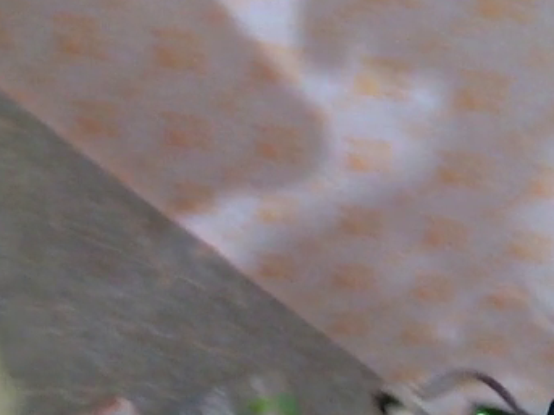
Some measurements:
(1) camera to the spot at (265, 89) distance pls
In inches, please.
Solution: Approximately 24.1 inches.
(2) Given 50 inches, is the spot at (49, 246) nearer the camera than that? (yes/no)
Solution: yes
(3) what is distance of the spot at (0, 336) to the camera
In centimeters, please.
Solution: Close to 49.3 centimeters.
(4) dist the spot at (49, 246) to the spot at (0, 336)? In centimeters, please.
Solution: Straight line: 10.5 centimeters.
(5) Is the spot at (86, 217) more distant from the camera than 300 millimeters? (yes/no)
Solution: yes
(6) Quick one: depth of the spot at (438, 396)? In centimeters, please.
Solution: Estimated at 96.9 centimeters.
